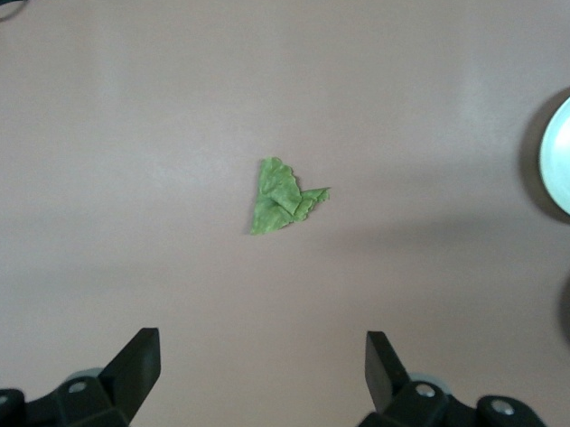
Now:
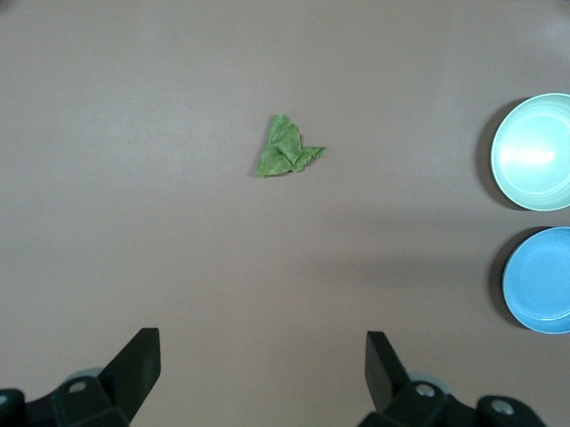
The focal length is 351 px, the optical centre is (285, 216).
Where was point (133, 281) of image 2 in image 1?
hidden
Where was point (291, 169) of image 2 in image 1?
[291, 221]
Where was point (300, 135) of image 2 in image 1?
[296, 178]
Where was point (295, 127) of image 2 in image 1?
[289, 169]
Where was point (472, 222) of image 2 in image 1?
[527, 249]
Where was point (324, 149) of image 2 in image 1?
[328, 189]
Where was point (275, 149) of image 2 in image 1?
[270, 200]
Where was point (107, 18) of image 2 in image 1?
[59, 82]
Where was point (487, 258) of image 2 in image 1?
[553, 291]
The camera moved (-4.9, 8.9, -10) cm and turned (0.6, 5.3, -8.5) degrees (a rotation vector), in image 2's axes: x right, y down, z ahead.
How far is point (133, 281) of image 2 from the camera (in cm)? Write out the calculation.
In image 1: hidden, so can't triangulate
Estimated depth ≈ 63.2 cm
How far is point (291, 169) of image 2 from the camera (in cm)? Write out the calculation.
In image 1: (291, 221)
Lens distortion: small
With the camera's turn undone = (291, 221) rotated by (-0.6, -5.3, 8.5) degrees = (258, 223)
Parallax in y = 223 - 169 = 54 px
Pixels from centre = 223 - 216 = 7 px
Depth = (focal length × move down - pixels from centre × move ahead) / parallax = (351 × 8.9 - 7 × (-10)) / 54 = (3123.9 - (-70)) / 54 = 3193.9 / 54 = 59.1 cm
